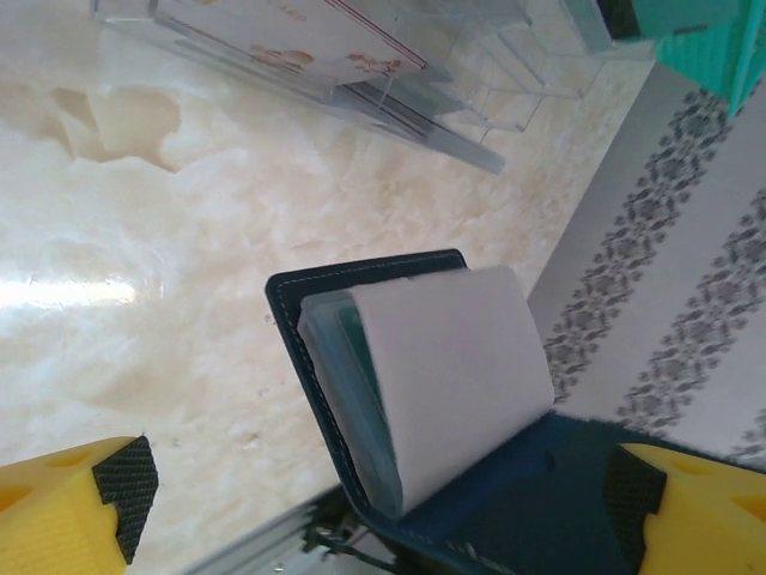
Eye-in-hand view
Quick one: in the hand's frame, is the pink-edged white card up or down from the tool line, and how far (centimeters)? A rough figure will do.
8 centimeters up

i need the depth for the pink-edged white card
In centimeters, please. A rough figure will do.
about 15 centimeters

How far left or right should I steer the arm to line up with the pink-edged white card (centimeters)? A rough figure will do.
2 centimeters left

